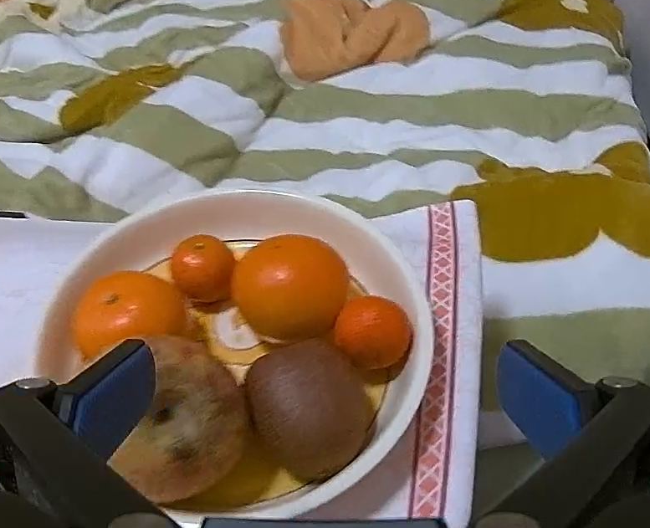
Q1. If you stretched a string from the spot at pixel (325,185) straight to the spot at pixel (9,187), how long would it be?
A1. ~40.4 cm.

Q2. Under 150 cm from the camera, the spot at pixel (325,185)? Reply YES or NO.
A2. YES.

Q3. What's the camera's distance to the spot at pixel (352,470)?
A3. ~24.6 cm.

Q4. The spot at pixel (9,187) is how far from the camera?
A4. ~71.1 cm.

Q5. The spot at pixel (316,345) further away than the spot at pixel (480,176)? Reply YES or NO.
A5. NO.

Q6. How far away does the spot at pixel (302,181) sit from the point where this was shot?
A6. ~66.4 cm.

